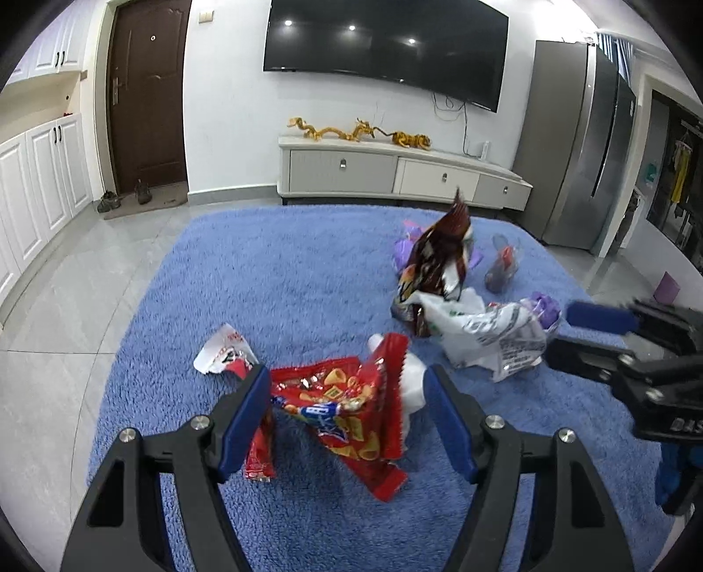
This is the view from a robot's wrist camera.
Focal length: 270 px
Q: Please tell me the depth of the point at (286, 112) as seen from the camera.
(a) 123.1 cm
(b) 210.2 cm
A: (a) 123.1 cm
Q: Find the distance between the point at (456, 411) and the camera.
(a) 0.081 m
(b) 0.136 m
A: (a) 0.081 m
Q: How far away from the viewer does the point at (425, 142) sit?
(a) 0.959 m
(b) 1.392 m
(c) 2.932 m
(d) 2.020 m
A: (b) 1.392 m
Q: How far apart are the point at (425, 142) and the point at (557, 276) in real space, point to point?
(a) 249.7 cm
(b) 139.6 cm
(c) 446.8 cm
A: (b) 139.6 cm
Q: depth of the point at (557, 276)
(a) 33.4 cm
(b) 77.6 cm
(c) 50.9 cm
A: (a) 33.4 cm
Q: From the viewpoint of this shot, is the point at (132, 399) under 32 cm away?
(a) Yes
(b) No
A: (a) Yes
